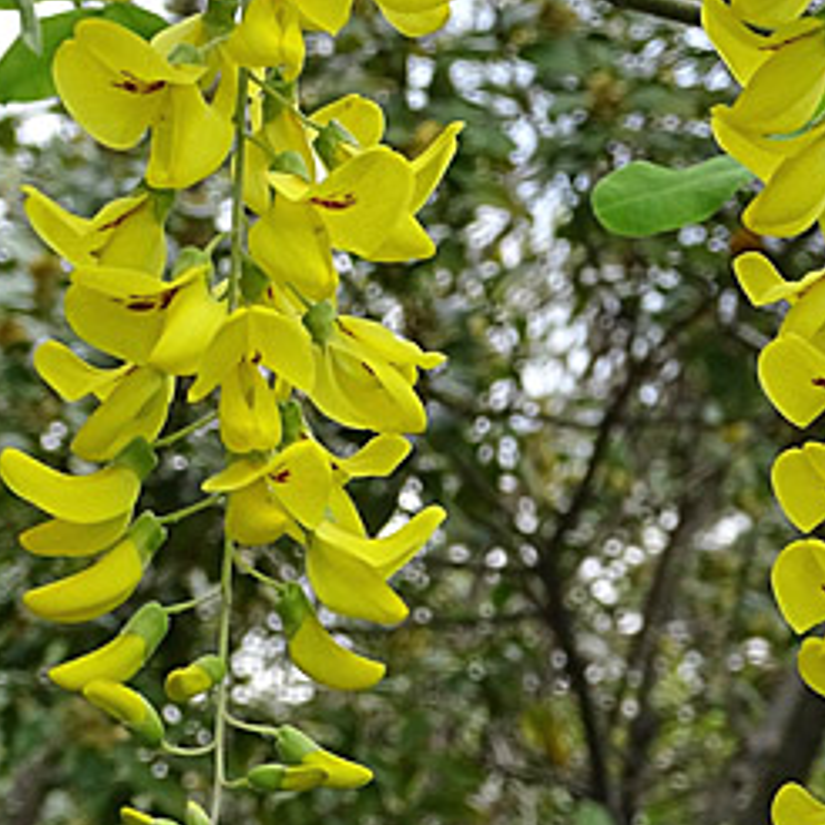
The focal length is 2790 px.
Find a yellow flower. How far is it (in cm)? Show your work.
Position in the image: (142, 102)
Edges: (68, 41), (219, 166)
Size in pixels = sqrt((219 - 68)**2 + (166 - 41)**2) = 196 px
Real size ~ 2.7 cm
Depth = focal length * real size / size in pixels = 2790 * 2.7 / 196 = 38.4 cm
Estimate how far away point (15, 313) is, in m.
1.120
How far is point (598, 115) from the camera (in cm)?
110.3
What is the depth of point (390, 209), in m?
0.380
